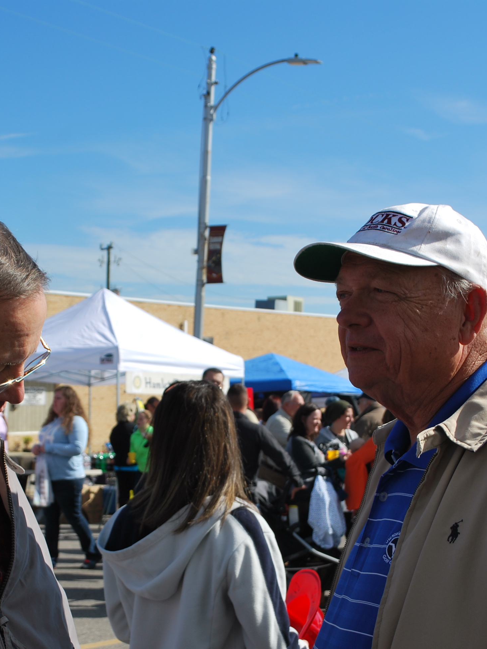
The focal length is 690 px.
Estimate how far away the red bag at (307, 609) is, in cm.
272.9
